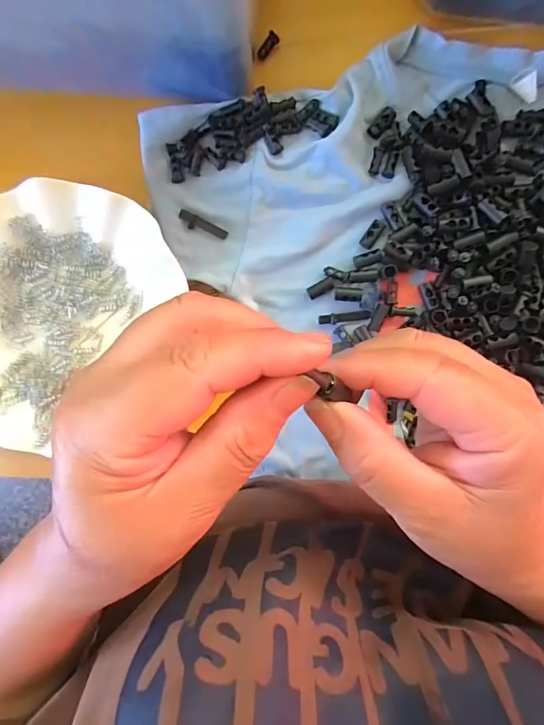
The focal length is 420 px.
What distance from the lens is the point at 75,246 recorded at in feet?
0.954

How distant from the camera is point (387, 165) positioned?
27.2 cm

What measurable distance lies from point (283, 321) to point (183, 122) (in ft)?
0.484

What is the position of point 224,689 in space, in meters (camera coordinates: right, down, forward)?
(-0.018, 0.123, 0.158)

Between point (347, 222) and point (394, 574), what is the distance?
0.696 ft

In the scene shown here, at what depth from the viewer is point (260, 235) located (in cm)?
28.4

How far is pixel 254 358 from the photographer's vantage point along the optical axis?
0.398ft

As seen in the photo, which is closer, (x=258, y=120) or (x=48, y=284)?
(x=258, y=120)

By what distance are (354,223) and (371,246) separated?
0.063ft

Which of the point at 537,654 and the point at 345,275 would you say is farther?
the point at 345,275

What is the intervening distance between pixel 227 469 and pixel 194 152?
0.765ft

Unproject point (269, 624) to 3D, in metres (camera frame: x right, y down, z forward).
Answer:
(-0.001, 0.110, 0.176)

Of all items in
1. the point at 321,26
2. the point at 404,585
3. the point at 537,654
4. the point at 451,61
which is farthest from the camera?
the point at 321,26

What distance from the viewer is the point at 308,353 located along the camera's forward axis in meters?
0.127

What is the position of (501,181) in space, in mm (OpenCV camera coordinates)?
(142, -112, 260)

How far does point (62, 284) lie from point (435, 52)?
288 millimetres

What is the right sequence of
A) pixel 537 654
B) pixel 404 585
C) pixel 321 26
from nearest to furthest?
pixel 537 654
pixel 404 585
pixel 321 26

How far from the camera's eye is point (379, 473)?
0.477 ft

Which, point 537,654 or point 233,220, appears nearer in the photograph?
point 537,654

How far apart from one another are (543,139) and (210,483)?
289 mm

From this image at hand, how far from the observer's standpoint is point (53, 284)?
0.299 meters

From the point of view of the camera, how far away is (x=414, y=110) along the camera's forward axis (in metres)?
0.267

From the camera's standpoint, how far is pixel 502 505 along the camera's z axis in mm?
145
